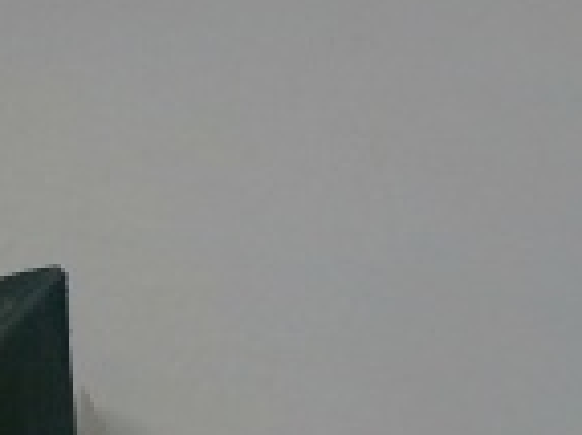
How much more remote from the camera is pixel (213, 91) than pixel (299, 367)? About 4.2 in.
